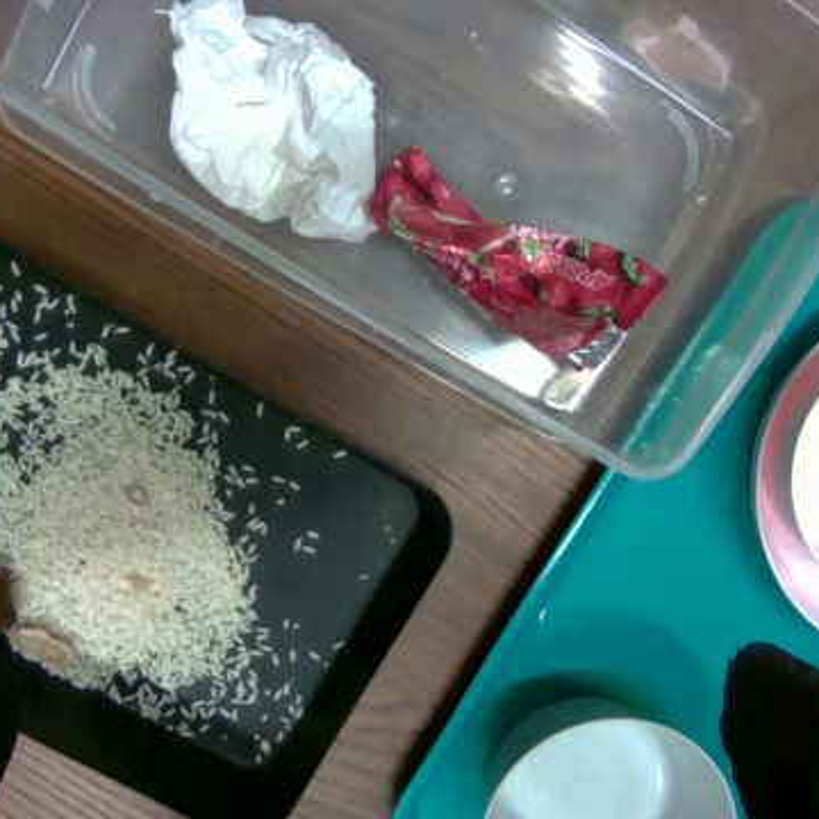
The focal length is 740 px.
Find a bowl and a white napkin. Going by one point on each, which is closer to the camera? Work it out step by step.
Bowl: at (592, 763), depth ≈ 37.4 cm
White napkin: at (274, 92), depth ≈ 30.6 cm
Comparison: 30.6 < 37.4
Closer to the camera: white napkin
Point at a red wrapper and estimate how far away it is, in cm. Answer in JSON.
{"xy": [558, 285], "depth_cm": 30.6}
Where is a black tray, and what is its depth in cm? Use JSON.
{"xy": [351, 592], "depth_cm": 36.5}
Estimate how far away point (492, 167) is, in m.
0.351
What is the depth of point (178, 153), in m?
0.306
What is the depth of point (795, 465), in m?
0.334
